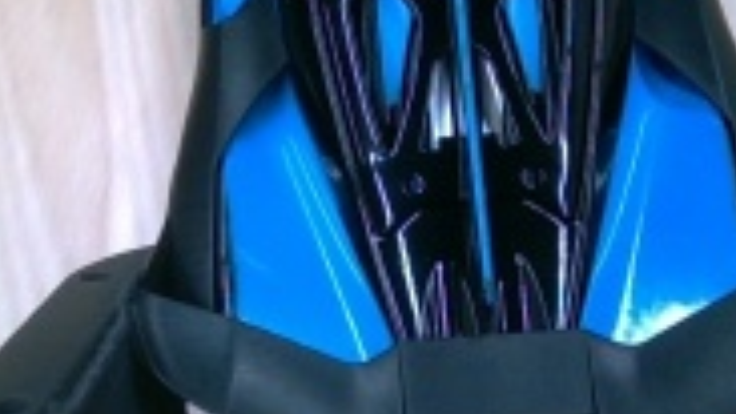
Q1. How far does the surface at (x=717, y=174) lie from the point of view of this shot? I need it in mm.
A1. 79

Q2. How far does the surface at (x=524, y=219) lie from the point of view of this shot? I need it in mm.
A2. 78

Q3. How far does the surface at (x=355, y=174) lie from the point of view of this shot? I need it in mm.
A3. 81

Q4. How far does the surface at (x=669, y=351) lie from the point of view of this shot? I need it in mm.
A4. 71

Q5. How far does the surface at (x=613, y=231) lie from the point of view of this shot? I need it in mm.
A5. 78

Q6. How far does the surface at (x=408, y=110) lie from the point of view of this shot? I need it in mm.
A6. 83

